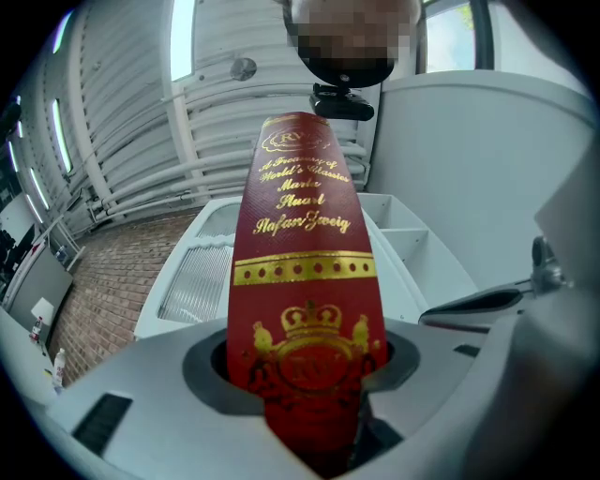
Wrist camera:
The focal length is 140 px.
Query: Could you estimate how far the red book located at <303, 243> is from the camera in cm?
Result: Approx. 5.9 centimeters.
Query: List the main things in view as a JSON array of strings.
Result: ["red book with gold lettering", "grey gripper", "white unit with compartments", "black webcam-like device", "ceiling lights", "pipes", "window"]
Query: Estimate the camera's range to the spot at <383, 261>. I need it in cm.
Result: Approx. 39.0 centimeters.
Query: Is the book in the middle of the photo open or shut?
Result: The book is shut.
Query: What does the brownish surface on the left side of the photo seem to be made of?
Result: Reddish-brown bricks
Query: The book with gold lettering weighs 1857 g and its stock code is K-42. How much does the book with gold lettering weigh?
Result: The book weighs 1857 g.
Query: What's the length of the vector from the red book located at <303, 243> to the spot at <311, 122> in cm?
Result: Approx. 10.3 centimeters.
